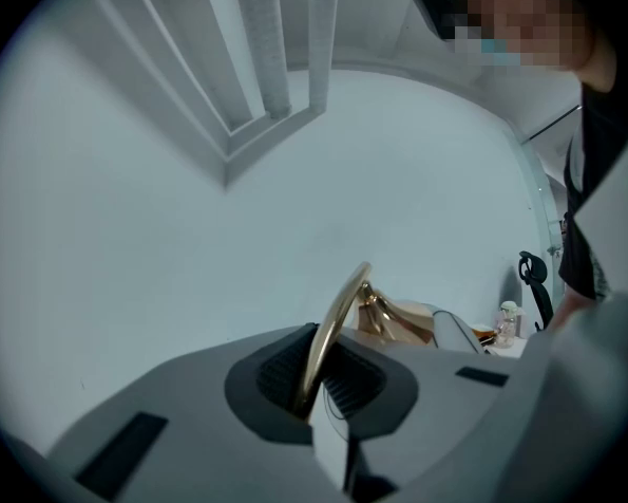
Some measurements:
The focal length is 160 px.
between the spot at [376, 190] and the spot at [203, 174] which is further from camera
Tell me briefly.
The spot at [376, 190] is further away.
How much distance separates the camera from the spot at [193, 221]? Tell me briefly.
Estimated at 17.4 inches.
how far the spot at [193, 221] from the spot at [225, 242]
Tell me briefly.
Around 7.8 inches.
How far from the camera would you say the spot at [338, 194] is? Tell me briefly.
Around 25.8 inches.
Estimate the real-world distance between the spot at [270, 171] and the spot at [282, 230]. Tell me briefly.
Looks like 11.3 inches.
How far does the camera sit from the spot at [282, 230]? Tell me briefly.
Estimated at 25.2 inches.
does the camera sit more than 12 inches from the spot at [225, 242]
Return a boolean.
true
